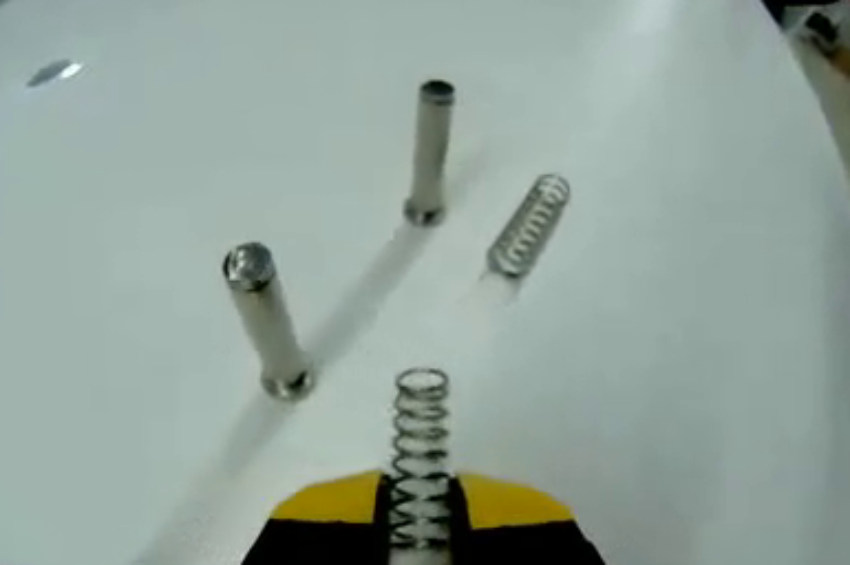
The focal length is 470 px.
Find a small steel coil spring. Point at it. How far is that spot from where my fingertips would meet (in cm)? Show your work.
Where the fingertips would meet: pixel (422, 475), depth ≈ 11.6 cm
Small steel coil spring: pixel (418, 515), depth ≈ 11.4 cm
Forward = object depth − fingertip depth = 11.4 − 11.6 = -0.2 cm
Right of the fingertips ≈ -0.1 cm
Down from the fingertips ≈ 1.2 cm
Distance = √(forward² + right² + down²) = √((-0.2)² + (-0.1)² + 1.2²) = 1.2 cm
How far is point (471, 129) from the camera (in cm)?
22.8
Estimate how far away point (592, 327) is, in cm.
15.6
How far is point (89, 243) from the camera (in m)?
0.168
